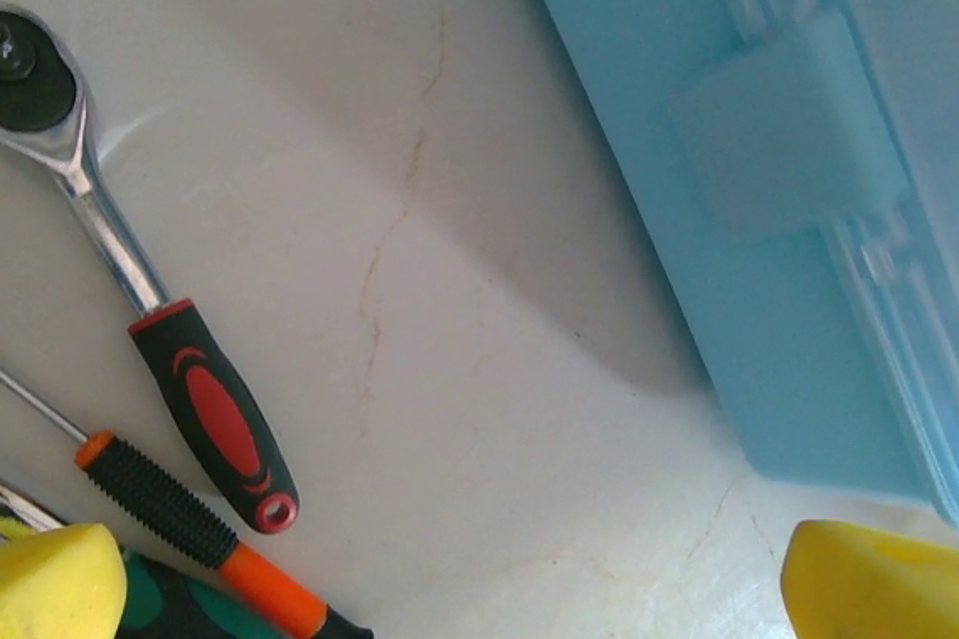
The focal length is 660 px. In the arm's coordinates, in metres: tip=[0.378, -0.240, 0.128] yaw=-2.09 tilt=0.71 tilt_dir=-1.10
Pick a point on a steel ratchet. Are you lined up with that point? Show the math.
Steel ratchet: at (103, 229)
Spot straight below the gripper: (300, 480)
Error right in the picture ≈ -0.052 m
Error up in the picture ≈ 0.066 m
Picture right, in the arm's axes = (cos(yaw), sin(yaw)) = (cos(-2.09), sin(-2.09)) = (-0.496, -0.868)
Picture up, in the arm's axes = (-sin(yaw), cos(yaw)) = (0.868, -0.496)
Move = error right · picture right + error up · picture up = -0.052 · (-0.496, -0.868) + 0.066 · (0.868, -0.496) = (0.083, 0.012) m
Target = tip + move = (0.378, -0.240) + (0.083, 0.012) = (0.461, -0.228) m
Distance to move = √(0.083² + 0.012²) = 0.084 m
Lined up (within 0.02 m)? 0.084 ≥ 0.02, so no
